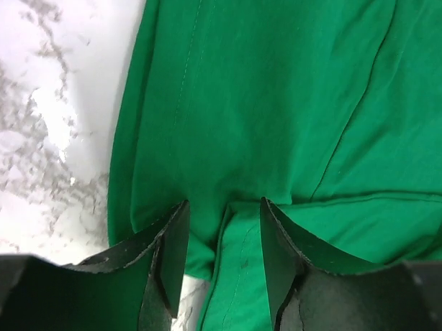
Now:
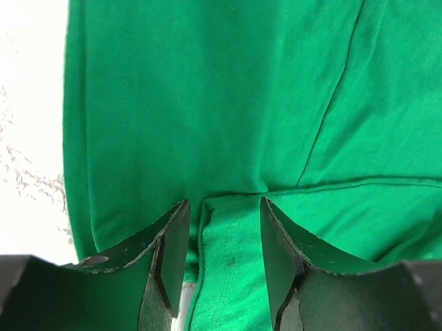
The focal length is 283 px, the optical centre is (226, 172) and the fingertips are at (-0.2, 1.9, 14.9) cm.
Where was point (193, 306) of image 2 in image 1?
[206, 307]
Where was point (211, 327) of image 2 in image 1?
[221, 327]
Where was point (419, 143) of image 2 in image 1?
[429, 161]
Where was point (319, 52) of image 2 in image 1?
[342, 73]
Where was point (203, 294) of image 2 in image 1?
[216, 294]
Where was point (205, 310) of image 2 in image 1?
[217, 311]
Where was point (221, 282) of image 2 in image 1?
[233, 283]
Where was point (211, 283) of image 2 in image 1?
[224, 283]
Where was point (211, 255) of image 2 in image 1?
[227, 258]
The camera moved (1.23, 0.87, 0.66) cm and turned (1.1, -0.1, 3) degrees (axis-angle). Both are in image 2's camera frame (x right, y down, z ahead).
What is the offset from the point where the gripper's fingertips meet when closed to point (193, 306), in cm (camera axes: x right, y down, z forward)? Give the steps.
Match in image 1: (206, 307)
Lens distortion: small
Without the rotation = (206, 307) rotated by (-1.1, 0.1, -3) degrees = (214, 315)
Parallax in x = 214 - 193 = 21 px
Pixels from centre = 214 - 226 = -12 px
Depth = (focal length * move right - pixels from centre * move ahead) / parallax = (283 * 1.23 - (-12) * 0.66) / 21 = (348.09 - (-7.92)) / 21 = 356.01 / 21 = 17.0 cm
Right of the camera: about -2.0 cm
Down from the camera: about 8.2 cm
Offset = (right, down, depth) - fingertips = (-2.0, 8.2, 17.0) - (-0.2, 1.9, 14.9) = (-1.8, 6.3, 2.1) cm
Between the fingers? no
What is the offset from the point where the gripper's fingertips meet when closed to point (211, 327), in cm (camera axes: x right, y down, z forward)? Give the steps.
Match in image 1: (221, 327)
Lens distortion: small
Without the rotation = (221, 327) rotated by (-1.1, 0.1, -3) degrees = (230, 334)
Parallax in x = 230 - 211 = 19 px
Pixels from centre = 230 - 226 = 4 px
Depth = (focal length * move right - pixels from centre * move ahead) / parallax = (283 * 1.23 - 4 * 0.66) / 19 = (348.09 - 2.64) / 19 = 345.45 / 19 = 18.2 cm
Right of the camera = (x - centre x) * depth / focal length = (211 - 226) * 18.2 / 283 = -1.0 cm
Down from the camera = (y - centre y) * depth / focal length = (327 - 172) * 18.2 / 283 = 10.0 cm
Offset = (right, down, depth) - fingertips = (-1.0, 10.0, 18.2) - (-0.2, 1.9, 14.9) = (-0.8, 8.1, 3.3) cm
Between the fingers? no
